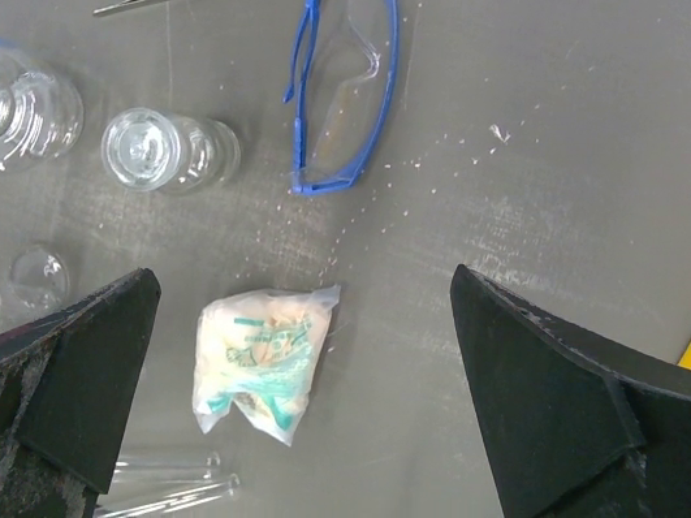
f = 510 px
With respect to the picture, does the small plastic bag at (262, 336) head down or up to reach the test tube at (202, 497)?
=> down
Is the claw right of the test tube?
=> yes
From the camera's view, is my hand to the left of the small plastic bag at (262, 336)?
=> no
do the fingertips undershoot the small plastic bag at (262, 336) when the gripper goes 10 centimeters forward?
=> no
